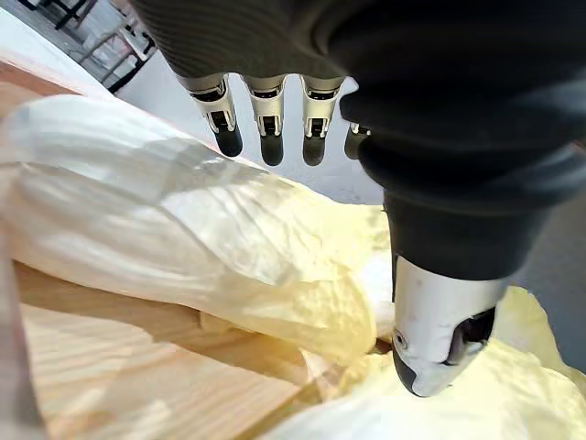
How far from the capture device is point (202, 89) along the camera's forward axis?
104 mm

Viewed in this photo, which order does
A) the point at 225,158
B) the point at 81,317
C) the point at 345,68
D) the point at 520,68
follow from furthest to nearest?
the point at 225,158, the point at 81,317, the point at 345,68, the point at 520,68

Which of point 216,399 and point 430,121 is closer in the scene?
point 430,121

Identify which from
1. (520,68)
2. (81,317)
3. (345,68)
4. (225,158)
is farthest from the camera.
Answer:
(225,158)

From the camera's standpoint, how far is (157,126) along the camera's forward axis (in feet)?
0.485

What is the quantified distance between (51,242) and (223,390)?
9.3cm

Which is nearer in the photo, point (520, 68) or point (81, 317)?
point (520, 68)

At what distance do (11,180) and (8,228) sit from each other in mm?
19

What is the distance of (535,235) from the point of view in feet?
0.198

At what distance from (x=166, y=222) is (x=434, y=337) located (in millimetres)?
108

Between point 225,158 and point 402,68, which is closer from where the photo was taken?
point 402,68

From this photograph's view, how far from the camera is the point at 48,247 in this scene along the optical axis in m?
0.106

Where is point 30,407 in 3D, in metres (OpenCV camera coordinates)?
(-0.084, 0.055, 0.083)

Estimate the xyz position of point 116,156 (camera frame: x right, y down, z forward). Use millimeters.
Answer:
(-82, -32, 123)

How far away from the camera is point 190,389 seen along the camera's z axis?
117 mm

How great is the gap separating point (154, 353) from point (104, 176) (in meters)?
0.077

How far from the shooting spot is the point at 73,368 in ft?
0.317

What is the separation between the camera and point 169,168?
136 millimetres

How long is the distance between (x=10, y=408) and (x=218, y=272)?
78mm

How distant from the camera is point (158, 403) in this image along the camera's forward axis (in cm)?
10.6

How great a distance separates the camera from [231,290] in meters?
0.136

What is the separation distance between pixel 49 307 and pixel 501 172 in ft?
0.480

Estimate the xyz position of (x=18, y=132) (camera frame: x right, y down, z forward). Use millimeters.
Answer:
(-118, -40, 114)
